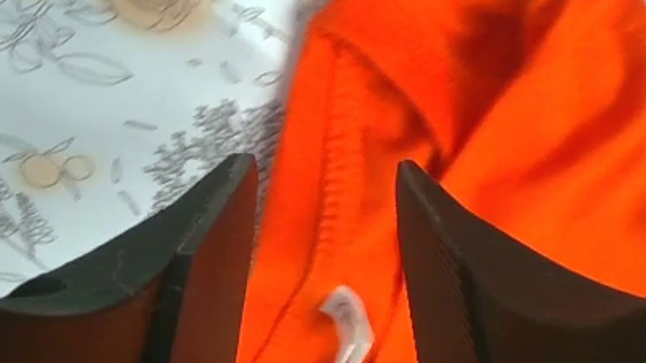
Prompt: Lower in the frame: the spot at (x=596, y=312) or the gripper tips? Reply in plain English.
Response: The spot at (x=596, y=312) is lower in the frame.

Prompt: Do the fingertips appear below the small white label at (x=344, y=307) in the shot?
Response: No.

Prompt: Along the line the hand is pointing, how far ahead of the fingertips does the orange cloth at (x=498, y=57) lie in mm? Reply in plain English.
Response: 55 millimeters more.

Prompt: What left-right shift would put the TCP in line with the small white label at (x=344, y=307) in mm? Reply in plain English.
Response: 7 millimeters to the right or so.

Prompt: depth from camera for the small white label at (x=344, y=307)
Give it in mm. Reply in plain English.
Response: The small white label at (x=344, y=307) sits about 211 millimeters away.

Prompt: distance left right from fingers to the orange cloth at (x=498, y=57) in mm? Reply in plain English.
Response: Just about 55 millimeters to the right.

